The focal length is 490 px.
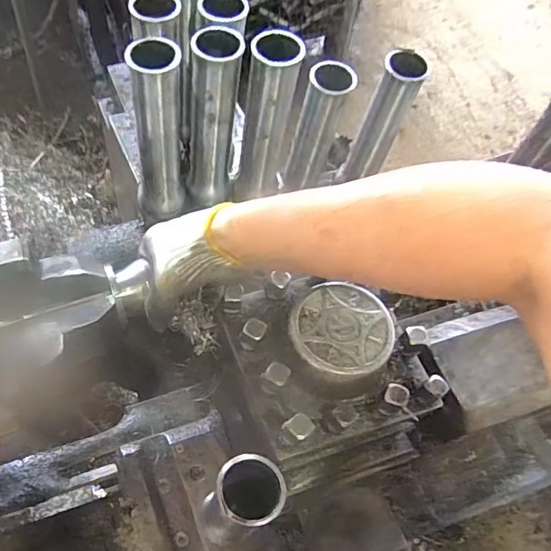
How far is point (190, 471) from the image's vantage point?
510mm

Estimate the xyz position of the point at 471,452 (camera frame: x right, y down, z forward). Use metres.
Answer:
(0.223, 0.209, 0.581)

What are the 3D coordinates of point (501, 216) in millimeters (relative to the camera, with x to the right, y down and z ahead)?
(115, -27, 288)

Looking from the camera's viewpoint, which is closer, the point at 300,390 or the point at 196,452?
the point at 300,390

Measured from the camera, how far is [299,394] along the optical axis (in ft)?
1.299

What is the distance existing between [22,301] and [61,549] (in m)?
0.328

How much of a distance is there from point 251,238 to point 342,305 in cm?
9.3

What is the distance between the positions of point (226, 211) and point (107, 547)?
17.40 inches

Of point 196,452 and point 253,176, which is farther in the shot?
point 253,176

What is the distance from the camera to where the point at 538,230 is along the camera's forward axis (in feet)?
0.933

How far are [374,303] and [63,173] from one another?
1.209 meters

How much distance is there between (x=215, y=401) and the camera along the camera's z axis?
57.9cm

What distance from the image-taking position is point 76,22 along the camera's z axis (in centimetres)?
201.3

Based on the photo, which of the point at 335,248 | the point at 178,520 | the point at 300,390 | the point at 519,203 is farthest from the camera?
the point at 178,520

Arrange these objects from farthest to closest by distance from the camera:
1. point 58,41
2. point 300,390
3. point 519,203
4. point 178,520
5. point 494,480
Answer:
point 58,41, point 494,480, point 178,520, point 300,390, point 519,203

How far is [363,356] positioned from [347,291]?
0.188 feet

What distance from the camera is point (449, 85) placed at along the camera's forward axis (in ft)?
7.399

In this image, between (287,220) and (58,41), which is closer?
(287,220)

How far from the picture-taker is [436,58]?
2340 millimetres

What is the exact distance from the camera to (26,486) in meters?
0.484

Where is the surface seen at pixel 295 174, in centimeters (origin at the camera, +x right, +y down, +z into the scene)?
(2.0, -12.4, 69.0)

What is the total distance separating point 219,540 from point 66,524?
204mm

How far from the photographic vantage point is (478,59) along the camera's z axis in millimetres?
2355
